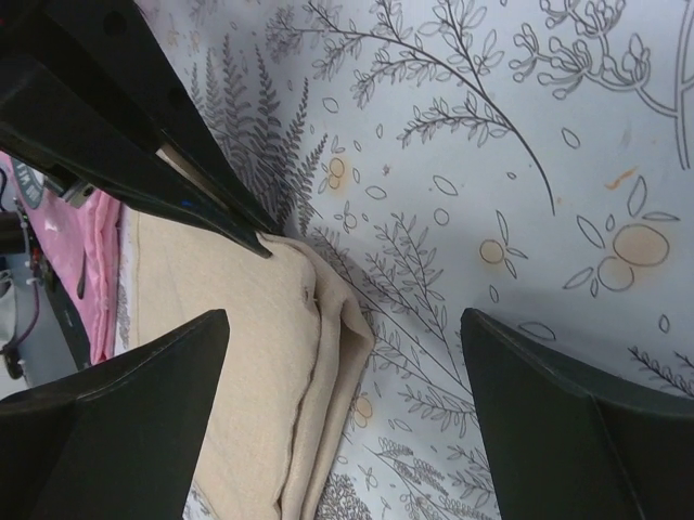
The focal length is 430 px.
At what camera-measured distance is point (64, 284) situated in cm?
50.6

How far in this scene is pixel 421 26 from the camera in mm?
149

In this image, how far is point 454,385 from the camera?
0.161m

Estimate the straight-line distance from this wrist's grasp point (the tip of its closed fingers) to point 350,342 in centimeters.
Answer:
4.2

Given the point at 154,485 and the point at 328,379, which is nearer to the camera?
the point at 154,485

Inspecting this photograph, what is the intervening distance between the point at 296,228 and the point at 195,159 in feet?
0.198

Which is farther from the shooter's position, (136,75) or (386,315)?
(386,315)

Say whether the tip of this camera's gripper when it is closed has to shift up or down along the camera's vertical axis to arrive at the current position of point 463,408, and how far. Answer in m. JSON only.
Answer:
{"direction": "down", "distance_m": 0.035}

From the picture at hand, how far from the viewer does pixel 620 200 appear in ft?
0.378

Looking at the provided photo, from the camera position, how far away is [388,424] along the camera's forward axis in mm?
187

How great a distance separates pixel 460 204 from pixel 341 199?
58 millimetres

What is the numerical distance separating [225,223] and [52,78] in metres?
0.081

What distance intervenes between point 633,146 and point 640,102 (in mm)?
11

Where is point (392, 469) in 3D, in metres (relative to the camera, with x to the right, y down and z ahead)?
(0.020, 0.092, 0.190)

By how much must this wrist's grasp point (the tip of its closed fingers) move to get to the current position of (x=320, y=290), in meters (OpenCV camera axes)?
(-0.010, -0.008, 0.036)

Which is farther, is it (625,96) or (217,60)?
(217,60)

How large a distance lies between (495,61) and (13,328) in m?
1.145

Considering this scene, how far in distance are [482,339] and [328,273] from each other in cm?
7.8

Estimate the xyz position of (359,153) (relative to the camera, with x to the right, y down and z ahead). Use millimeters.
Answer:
(5, -46, 177)

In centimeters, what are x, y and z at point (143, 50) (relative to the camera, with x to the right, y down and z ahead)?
(-6.8, -7.2, 14.1)

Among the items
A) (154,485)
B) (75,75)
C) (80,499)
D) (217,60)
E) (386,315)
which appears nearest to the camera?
(80,499)

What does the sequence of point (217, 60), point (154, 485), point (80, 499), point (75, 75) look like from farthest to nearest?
point (217, 60), point (75, 75), point (154, 485), point (80, 499)

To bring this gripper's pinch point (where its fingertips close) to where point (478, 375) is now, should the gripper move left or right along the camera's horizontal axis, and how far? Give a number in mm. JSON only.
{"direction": "right", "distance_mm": 42}

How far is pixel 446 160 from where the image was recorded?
0.493ft

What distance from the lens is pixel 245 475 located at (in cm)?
26.2

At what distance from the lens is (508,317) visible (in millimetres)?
143

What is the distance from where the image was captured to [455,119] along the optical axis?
145mm
